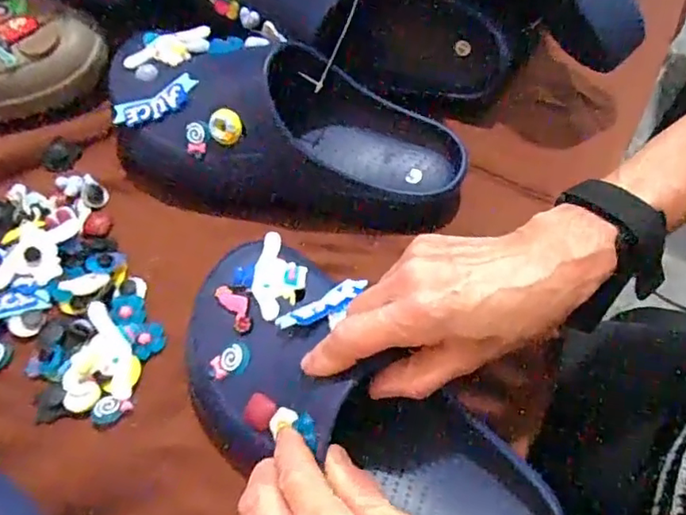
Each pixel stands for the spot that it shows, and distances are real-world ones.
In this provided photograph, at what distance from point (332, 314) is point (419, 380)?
67 mm

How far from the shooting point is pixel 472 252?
299mm

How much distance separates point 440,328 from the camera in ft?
0.896

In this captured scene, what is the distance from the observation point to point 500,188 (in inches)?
17.41

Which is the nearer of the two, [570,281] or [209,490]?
[570,281]

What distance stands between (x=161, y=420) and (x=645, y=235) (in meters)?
0.312

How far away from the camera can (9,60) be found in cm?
45.7

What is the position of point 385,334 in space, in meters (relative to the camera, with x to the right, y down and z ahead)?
(0.022, 0.036, 0.279)

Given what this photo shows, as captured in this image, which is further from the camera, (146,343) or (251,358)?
(146,343)

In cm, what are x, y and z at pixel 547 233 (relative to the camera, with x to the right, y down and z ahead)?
(11.1, -1.3, 29.5)

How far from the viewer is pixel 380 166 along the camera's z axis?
44.5cm

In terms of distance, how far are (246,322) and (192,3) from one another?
282mm

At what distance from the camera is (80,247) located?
43.6cm

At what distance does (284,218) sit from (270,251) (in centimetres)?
6.9

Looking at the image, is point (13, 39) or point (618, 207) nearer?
point (618, 207)

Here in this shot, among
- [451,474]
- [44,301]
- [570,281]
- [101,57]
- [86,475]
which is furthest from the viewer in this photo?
[101,57]

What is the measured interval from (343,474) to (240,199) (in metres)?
0.221

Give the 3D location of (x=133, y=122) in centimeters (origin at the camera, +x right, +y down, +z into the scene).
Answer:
(-14.7, -9.9, 42.7)

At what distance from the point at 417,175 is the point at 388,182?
0.076 ft

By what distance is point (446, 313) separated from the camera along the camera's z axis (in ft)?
0.887

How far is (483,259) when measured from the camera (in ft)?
0.956

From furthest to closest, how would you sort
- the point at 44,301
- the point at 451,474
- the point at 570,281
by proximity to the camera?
1. the point at 44,301
2. the point at 451,474
3. the point at 570,281

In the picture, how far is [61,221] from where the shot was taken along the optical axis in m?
0.446
